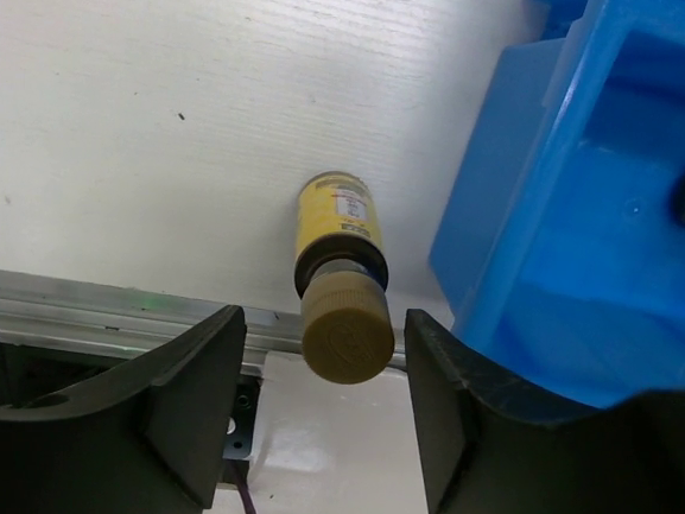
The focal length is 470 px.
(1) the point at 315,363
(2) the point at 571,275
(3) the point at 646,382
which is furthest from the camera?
(2) the point at 571,275

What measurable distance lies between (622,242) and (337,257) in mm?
215

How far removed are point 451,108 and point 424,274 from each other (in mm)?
101

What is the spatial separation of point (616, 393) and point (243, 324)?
164mm

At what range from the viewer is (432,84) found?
0.833 ft

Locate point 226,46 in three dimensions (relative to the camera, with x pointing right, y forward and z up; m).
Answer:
(-0.061, 0.243, 0.109)

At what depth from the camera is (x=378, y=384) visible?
0.32 metres

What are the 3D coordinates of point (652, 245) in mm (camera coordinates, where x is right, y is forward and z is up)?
(194, 291, 7)

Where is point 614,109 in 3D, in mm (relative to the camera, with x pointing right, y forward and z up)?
(151, 259, 82)

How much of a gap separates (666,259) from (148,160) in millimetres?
322

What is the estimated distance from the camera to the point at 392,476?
1.167ft

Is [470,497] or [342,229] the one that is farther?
[342,229]

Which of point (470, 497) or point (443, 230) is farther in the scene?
point (443, 230)

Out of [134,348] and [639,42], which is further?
[134,348]

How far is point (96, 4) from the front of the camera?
23.3cm

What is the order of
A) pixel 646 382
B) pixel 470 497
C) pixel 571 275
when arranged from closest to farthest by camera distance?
pixel 470 497 → pixel 646 382 → pixel 571 275

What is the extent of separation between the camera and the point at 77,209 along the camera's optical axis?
10.70 inches

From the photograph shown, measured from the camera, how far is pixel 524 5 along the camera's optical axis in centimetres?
24.1

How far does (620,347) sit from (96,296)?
311 millimetres

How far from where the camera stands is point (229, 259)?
288 mm

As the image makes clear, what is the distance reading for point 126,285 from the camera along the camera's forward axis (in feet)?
0.96

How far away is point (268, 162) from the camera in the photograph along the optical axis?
10.48 inches

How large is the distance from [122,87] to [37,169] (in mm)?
71
